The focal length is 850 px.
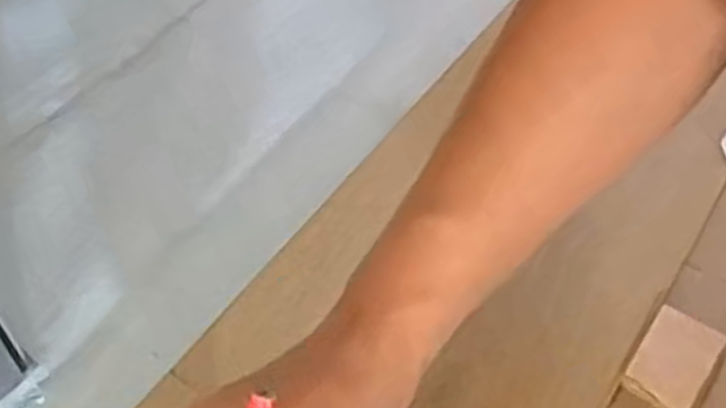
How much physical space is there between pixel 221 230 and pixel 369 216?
0.103 meters

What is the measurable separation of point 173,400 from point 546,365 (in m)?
0.202

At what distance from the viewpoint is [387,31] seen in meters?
0.679

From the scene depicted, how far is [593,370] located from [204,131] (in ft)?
1.048

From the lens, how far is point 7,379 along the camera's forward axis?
45.6cm

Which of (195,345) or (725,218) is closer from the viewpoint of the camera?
(195,345)

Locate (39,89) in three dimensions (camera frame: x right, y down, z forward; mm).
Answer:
(-246, -87, 646)

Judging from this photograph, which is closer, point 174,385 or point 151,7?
point 174,385

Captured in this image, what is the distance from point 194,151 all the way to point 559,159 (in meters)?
0.326

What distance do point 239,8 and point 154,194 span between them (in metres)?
0.206

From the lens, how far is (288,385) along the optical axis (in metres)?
0.349

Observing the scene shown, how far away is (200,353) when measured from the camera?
473mm

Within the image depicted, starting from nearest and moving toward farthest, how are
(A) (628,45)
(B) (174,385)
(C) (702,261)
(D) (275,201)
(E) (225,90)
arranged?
(A) (628,45) → (B) (174,385) → (C) (702,261) → (D) (275,201) → (E) (225,90)

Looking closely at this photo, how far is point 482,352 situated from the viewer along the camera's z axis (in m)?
0.464

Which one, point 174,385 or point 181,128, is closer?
point 174,385

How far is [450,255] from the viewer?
1.145 ft

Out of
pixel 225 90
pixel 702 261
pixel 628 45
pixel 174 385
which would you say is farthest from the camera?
pixel 225 90

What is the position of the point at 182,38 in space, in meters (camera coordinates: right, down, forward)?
(-0.145, -0.133, 0.682)

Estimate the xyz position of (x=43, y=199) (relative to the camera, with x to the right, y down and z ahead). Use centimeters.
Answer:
(-21.7, -0.3, 57.6)

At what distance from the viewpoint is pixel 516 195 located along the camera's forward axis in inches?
13.80

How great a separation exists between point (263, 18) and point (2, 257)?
28.7cm

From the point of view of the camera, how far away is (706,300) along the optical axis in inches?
19.57

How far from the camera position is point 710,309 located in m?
0.492
